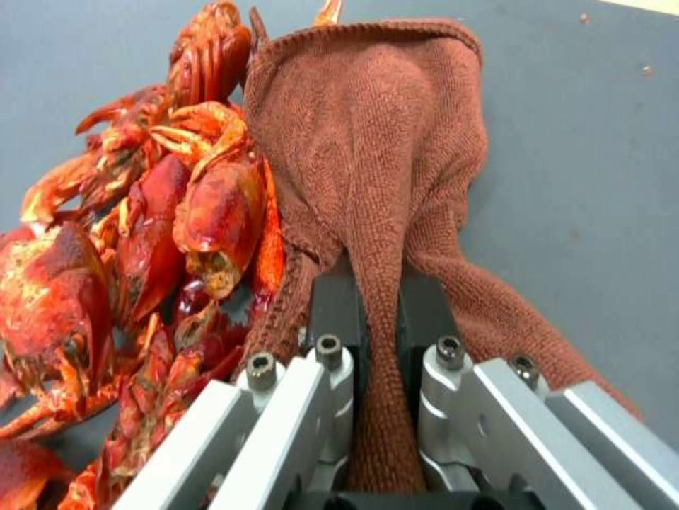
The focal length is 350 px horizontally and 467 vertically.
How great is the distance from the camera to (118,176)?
0.15 metres

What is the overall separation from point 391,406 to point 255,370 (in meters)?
0.04

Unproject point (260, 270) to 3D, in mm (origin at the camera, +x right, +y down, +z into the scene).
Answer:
(-32, 4, 139)

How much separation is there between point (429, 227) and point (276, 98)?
0.08 metres

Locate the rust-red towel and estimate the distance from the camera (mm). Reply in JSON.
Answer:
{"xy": [368, 169], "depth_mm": 123}

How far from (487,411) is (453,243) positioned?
73 millimetres

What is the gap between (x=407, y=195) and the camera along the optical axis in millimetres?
124

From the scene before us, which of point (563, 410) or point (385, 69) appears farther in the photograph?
point (385, 69)

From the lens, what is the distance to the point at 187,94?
6.34 inches

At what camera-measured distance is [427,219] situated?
13.8cm

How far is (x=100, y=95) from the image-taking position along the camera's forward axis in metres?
0.21

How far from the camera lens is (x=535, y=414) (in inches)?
2.60

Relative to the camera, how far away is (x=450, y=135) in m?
0.14

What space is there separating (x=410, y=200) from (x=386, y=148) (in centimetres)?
1.9

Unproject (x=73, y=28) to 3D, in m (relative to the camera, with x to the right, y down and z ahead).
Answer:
(-0.198, -0.127, 0.256)

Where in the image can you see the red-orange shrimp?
[151,234]

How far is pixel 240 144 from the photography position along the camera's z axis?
14.6cm

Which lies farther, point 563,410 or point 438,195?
point 438,195

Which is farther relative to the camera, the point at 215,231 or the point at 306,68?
the point at 306,68
